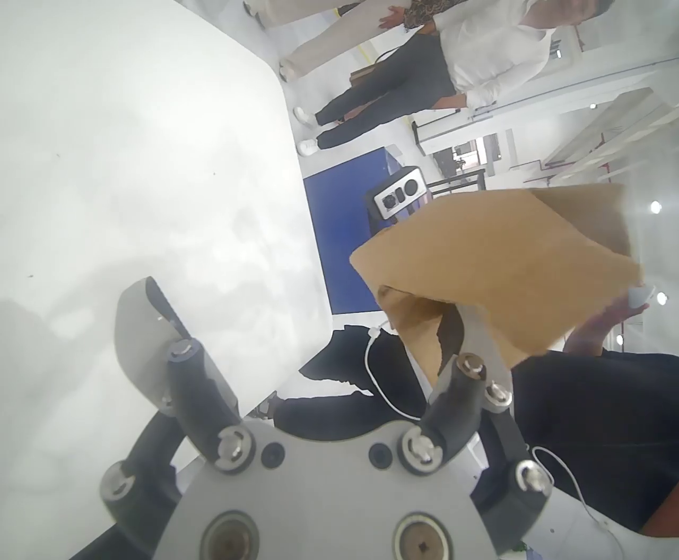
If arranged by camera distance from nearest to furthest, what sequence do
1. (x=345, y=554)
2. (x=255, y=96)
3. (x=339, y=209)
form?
(x=345, y=554), (x=255, y=96), (x=339, y=209)

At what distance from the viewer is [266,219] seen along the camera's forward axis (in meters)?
0.442

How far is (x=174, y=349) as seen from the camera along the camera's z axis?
7.4cm

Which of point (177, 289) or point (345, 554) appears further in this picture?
point (177, 289)

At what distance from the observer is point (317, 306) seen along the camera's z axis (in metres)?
0.542

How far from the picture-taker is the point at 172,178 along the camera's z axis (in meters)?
0.304

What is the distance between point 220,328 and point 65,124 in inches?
10.40

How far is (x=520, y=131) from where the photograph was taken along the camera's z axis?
16.246ft

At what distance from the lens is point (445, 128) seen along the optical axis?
4620mm

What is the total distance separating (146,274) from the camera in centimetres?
26.5

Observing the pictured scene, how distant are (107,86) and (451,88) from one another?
169.4cm

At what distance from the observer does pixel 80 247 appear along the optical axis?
218mm

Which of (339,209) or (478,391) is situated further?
(339,209)

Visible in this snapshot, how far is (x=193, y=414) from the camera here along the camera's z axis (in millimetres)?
63

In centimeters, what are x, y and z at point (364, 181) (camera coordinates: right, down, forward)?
(8.8, -25.2, 64.3)

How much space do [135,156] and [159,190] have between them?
0.041 meters

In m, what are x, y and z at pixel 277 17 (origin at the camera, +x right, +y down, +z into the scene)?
(-0.320, -1.612, 1.454)

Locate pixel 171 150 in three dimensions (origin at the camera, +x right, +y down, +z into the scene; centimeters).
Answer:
(-19.7, -16.1, 30.6)

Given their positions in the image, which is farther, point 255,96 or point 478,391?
point 255,96

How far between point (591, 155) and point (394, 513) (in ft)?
23.654

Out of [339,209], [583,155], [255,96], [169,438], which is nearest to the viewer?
[169,438]

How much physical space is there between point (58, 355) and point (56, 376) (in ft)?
0.056

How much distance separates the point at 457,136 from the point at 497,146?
4.409 feet
